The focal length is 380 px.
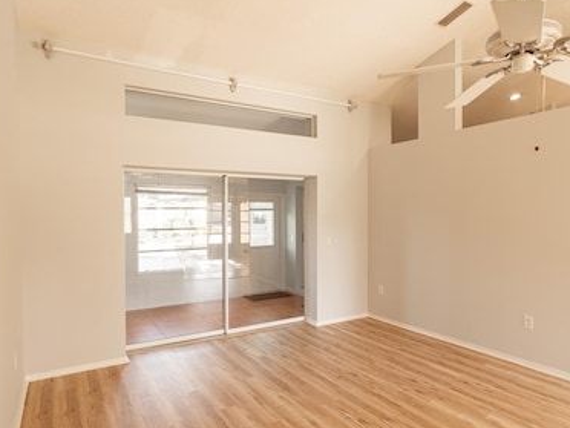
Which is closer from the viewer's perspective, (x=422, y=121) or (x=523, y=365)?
(x=523, y=365)

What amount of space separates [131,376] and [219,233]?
1959mm

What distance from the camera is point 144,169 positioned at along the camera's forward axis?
14.1 feet

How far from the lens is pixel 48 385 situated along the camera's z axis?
3.57 m

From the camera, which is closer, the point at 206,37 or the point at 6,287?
the point at 6,287

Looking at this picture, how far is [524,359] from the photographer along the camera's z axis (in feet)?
12.5

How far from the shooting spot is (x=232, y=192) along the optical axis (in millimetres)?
5095

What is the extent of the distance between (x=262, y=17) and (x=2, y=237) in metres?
2.89

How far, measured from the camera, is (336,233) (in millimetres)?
5534

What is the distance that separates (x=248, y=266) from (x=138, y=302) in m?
1.56

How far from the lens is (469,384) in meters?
3.42

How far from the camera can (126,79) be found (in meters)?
4.08

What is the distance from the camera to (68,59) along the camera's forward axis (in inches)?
151

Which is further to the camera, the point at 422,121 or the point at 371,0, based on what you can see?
the point at 422,121

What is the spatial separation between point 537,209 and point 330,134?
277 centimetres

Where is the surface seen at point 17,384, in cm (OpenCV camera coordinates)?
(-206, 132, 304)

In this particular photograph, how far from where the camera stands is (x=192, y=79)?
4393mm

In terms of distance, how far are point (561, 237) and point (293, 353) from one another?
2991 millimetres

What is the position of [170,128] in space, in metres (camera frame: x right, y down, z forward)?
(-1.26, -0.96, 4.33)

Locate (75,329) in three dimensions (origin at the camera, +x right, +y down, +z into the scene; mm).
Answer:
(-2061, 1139, 3868)

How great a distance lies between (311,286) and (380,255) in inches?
44.2

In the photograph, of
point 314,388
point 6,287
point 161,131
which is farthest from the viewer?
point 161,131

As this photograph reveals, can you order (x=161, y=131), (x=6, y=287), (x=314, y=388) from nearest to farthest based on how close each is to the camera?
(x=6, y=287)
(x=314, y=388)
(x=161, y=131)
